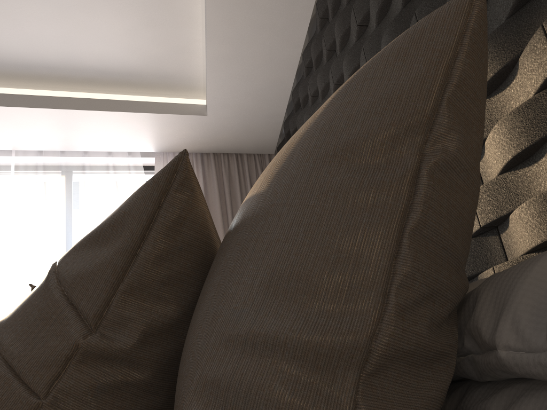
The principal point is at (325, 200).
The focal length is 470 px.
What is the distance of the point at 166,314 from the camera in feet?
1.92

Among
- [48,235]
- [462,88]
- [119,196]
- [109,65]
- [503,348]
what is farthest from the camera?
[119,196]

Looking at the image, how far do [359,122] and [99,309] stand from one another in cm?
38

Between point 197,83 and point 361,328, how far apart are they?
3.04 meters

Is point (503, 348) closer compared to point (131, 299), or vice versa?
point (503, 348)

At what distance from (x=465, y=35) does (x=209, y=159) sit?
11.2 feet

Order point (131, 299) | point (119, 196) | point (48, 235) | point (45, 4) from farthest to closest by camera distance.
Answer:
point (119, 196) → point (48, 235) → point (45, 4) → point (131, 299)

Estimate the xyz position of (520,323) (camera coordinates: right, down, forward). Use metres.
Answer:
(0.17, 0.11, 0.41)

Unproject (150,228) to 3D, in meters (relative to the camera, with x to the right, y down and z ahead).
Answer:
(-0.22, 0.04, 0.58)

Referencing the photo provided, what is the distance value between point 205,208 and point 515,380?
410mm

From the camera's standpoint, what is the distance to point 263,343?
0.41 metres

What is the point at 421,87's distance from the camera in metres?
0.48

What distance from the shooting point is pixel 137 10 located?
2.50 metres

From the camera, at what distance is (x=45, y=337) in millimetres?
563

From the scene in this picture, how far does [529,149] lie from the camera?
1019 millimetres

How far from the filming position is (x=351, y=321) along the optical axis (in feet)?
1.34

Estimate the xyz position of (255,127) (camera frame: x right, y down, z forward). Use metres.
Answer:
(-0.52, -0.54, 3.50)

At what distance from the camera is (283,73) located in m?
2.95

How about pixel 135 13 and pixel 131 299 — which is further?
pixel 135 13

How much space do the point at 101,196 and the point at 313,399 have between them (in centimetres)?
334

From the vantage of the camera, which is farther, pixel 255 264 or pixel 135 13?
pixel 135 13

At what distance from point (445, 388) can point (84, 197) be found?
11.1 feet

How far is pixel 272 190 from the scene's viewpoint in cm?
51
